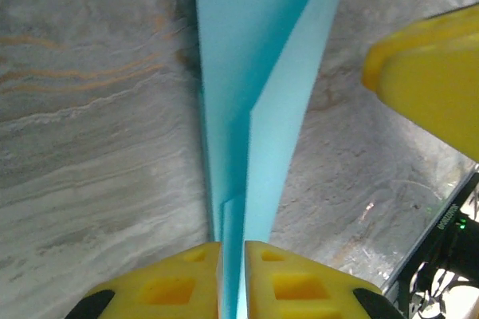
The distance from the fingertips to the creased light-blue paper plane is 8.9 cm.
